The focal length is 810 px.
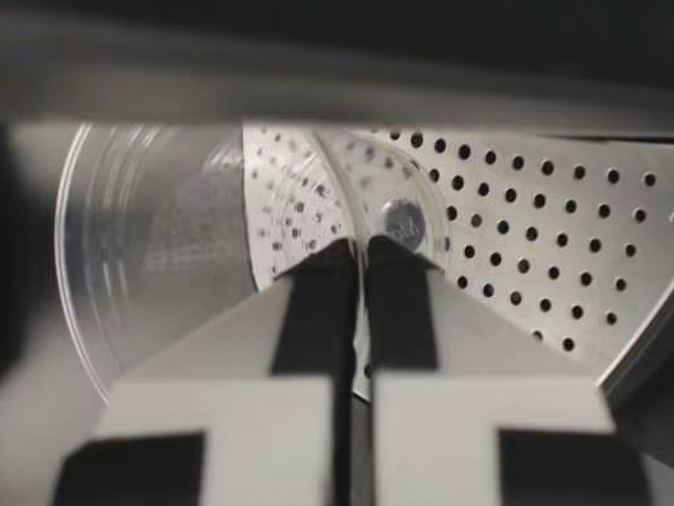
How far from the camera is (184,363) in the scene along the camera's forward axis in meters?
0.076

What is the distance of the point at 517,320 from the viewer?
211mm

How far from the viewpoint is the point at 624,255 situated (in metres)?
0.189

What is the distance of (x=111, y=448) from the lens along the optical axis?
0.064 metres

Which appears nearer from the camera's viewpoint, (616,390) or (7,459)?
(616,390)

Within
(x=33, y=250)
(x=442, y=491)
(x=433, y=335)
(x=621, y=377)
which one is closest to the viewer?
(x=442, y=491)

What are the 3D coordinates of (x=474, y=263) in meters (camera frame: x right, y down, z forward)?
(0.038, 0.003, 0.221)

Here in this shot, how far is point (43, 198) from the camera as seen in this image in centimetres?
49.6

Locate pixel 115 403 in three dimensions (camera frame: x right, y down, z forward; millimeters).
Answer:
(-19, 13, 69)

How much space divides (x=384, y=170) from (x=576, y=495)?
0.192m

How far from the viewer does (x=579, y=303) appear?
19.8cm

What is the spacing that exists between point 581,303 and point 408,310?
0.122 meters

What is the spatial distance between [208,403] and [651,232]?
14.3 centimetres

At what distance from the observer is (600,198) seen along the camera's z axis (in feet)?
0.634

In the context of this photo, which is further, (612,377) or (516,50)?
(612,377)

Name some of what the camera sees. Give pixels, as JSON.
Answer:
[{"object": "cup wall", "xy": [163, 256]}]

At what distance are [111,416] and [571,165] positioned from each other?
0.156 m

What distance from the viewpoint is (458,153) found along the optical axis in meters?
0.224
